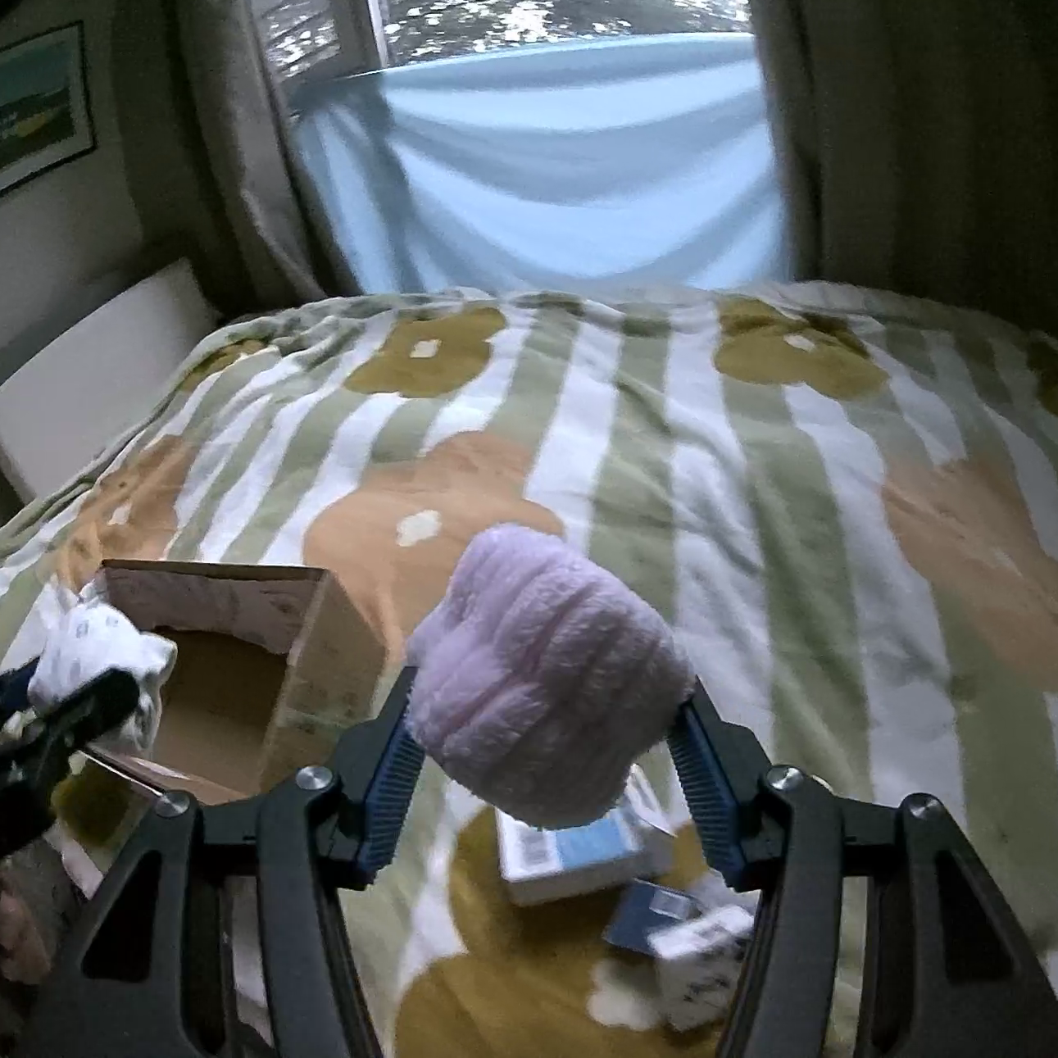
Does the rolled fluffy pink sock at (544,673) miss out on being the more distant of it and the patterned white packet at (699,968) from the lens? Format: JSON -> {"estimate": "yes"}
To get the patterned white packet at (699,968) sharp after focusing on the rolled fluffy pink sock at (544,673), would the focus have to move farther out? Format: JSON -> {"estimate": "yes"}
